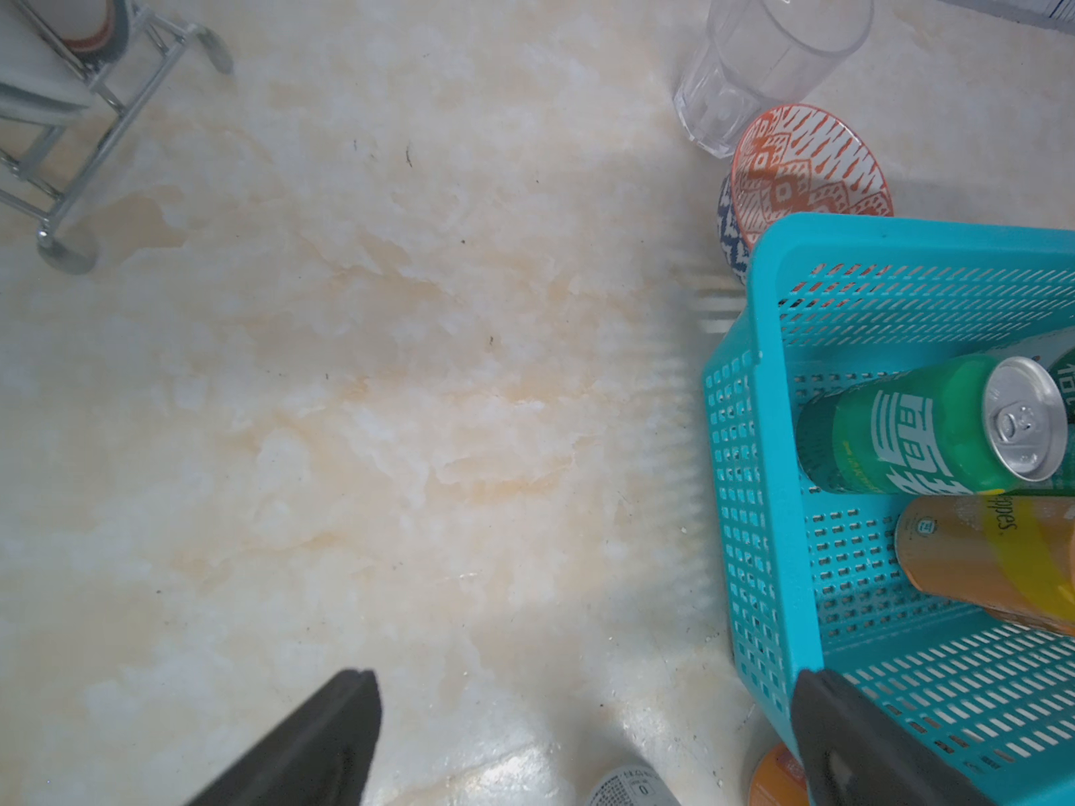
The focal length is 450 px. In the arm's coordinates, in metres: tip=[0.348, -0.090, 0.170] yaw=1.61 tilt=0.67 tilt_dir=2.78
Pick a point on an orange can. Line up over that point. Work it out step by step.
Orange can: at (1074, 563)
Going straight down, the gripper lands at: (486, 565)
Error right in the image: about 0.275 m
Error up in the image: about 0.003 m
Image right, in the arm's axes = (cos(yaw), sin(yaw)) = (cos(1.61), sin(1.61)) = (-0.039, 0.999)
Image up, in the arm's axes = (-sin(yaw), cos(yaw)) = (-0.999, -0.039)
Move = error right * image right + error up * image up = 0.275 * (-0.039, 0.999) + 0.003 * (-0.999, -0.039) = (-0.014, 0.275) m
New position = tip + move = (0.348, -0.090) + (-0.014, 0.275) = (0.334, 0.185) m
Distance to move = sqrt((-0.014)^2 + 0.275^2) = 0.275 m
Lined up to begin with (within 0.02 m)? 0.275 >= 0.02, so no
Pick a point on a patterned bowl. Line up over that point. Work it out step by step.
Patterned bowl: at (805, 166)
Going straight down, the gripper lands at: (486, 565)
Error right in the image: about 0.188 m
Error up in the image: about 0.225 m
Image right, in the arm's axes = (cos(yaw), sin(yaw)) = (cos(1.61), sin(1.61)) = (-0.039, 0.999)
Image up, in the arm's axes = (-sin(yaw), cos(yaw)) = (-0.999, -0.039)
Move = error right * image right + error up * image up = 0.188 * (-0.039, 0.999) + 0.225 * (-0.999, -0.039) = (-0.232, 0.179) m
New position = tip + move = (0.348, -0.090) + (-0.232, 0.179) = (0.116, 0.089) m
Distance to move = sqrt((-0.232)^2 + 0.179^2) = 0.293 m
Lined up to begin with (within 0.02 m)? 0.293 >= 0.02, so no
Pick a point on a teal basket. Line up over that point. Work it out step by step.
Teal basket: at (1051, 714)
Going straight down, the gripper lands at: (486, 565)
Error right in the image: about 0.304 m
Error up in the image: about -0.079 m
Image right, in the arm's axes = (cos(yaw), sin(yaw)) = (cos(1.61), sin(1.61)) = (-0.039, 0.999)
Image up, in the arm's axes = (-sin(yaw), cos(yaw)) = (-0.999, -0.039)
Move = error right * image right + error up * image up = 0.304 * (-0.039, 0.999) + (-0.079) * (-0.999, -0.039) = (0.067, 0.307) m
New position = tip + move = (0.348, -0.090) + (0.067, 0.307) = (0.415, 0.217) m
Distance to move = sqrt(0.067^2 + 0.307^2) = 0.314 m
Lined up to begin with (within 0.02 m)? 0.314 >= 0.02, so no
